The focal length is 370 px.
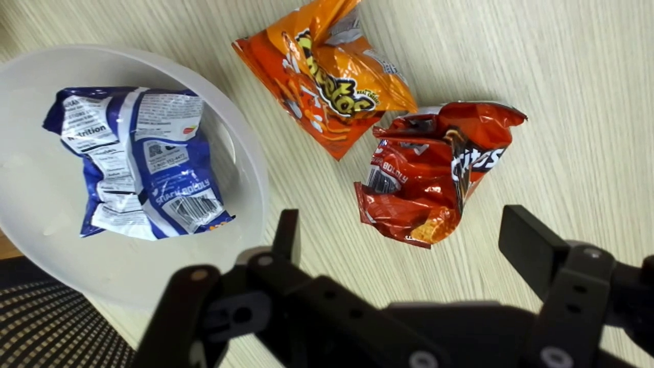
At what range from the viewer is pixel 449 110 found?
0.240m

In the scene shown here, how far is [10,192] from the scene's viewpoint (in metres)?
0.278

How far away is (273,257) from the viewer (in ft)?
0.375

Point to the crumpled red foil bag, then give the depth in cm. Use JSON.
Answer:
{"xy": [429, 173], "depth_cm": 27.3}

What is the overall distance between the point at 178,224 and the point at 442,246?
0.235 metres

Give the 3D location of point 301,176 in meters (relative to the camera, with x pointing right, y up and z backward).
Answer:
(-0.026, 0.003, -0.331)

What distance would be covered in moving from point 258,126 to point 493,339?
0.862 feet

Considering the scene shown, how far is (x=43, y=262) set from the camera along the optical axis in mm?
293

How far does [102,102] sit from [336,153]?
0.168 meters

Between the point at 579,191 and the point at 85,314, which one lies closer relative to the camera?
the point at 579,191

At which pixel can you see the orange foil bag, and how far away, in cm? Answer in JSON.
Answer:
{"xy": [334, 81], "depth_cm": 23.8}

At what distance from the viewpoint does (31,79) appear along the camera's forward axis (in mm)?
247

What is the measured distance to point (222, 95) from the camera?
10.09 inches

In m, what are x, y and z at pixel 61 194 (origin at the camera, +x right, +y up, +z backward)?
(-0.223, -0.012, -0.308)

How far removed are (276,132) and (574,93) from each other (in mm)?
232

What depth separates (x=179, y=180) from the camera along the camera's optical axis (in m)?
0.294

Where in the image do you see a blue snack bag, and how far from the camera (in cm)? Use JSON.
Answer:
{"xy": [140, 163], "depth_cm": 27.2}

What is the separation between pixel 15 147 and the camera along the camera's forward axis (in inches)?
10.64

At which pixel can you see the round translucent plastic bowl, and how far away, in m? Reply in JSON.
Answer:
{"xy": [249, 153], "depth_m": 0.228}

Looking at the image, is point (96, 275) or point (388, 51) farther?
point (96, 275)

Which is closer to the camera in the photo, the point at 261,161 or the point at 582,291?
the point at 582,291
